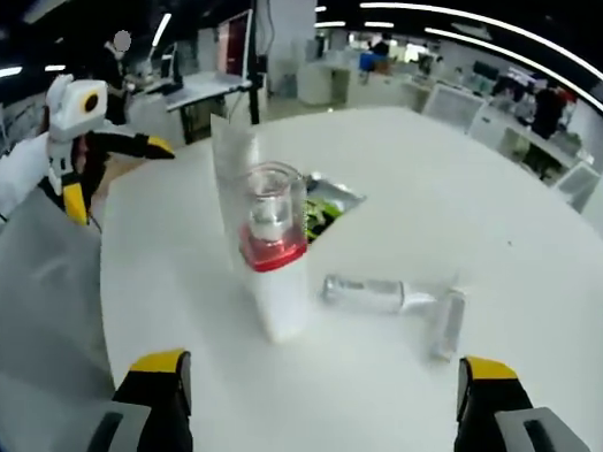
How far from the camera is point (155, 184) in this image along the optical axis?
45.6 centimetres

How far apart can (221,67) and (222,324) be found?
0.906 m

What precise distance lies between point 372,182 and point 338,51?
10.724 ft

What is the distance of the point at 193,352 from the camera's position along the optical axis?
0.206 m

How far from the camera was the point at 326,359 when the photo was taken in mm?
205

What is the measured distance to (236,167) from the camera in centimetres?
15.2

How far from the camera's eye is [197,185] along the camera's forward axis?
439 millimetres

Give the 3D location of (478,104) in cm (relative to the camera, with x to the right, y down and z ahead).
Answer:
(122.4, -91.1, 123.5)

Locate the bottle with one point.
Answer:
(274, 255)

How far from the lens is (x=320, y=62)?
301.4cm

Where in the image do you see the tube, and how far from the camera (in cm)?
(231, 147), 14.8 cm

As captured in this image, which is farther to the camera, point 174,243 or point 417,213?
point 417,213

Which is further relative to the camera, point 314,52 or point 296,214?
point 314,52

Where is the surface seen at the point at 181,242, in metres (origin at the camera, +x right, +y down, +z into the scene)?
(-0.176, 0.021, 0.325)

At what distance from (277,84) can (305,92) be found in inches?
25.08

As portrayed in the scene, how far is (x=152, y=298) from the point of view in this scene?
25.2 cm

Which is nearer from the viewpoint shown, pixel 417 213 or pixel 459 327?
pixel 459 327

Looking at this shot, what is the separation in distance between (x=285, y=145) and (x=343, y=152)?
0.138 meters

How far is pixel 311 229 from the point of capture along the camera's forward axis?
1.106 feet

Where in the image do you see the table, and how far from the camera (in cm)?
[170, 217], 36.8 cm
